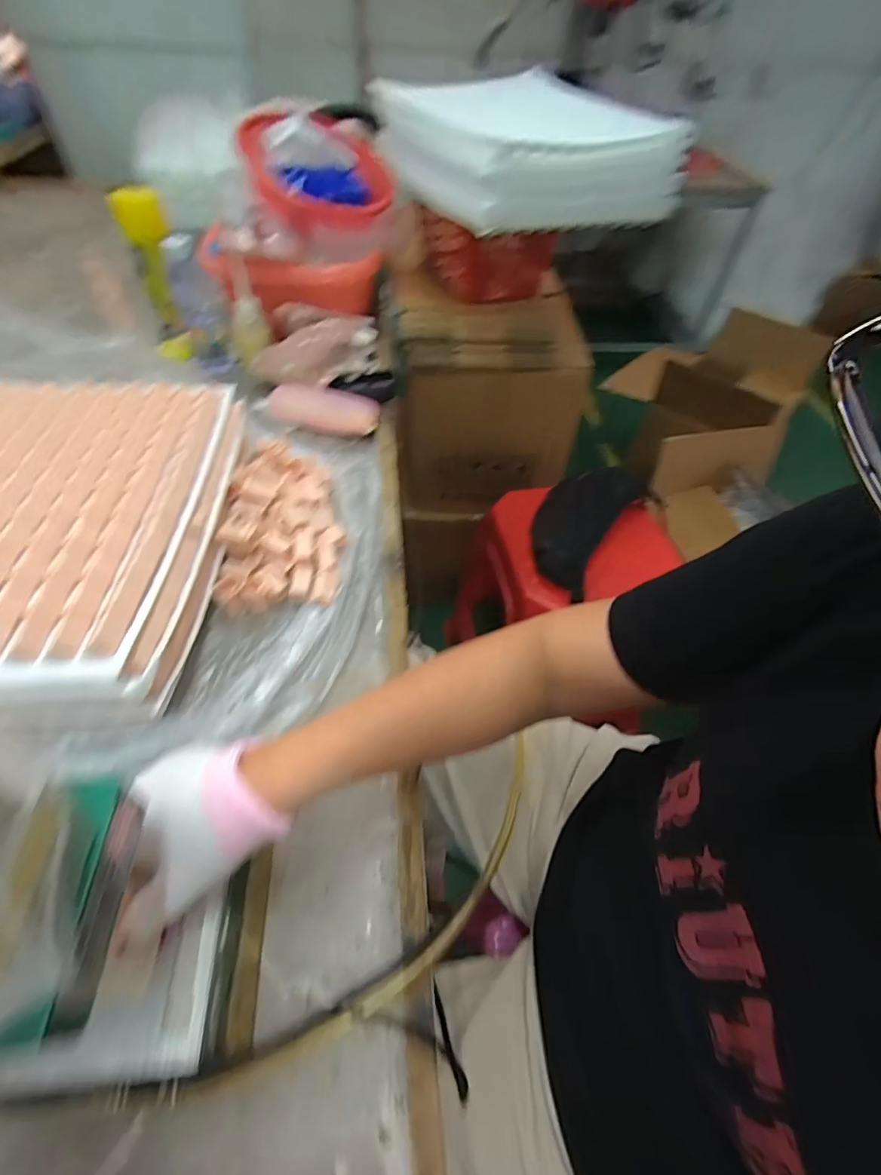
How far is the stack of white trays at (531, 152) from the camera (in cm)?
71.5
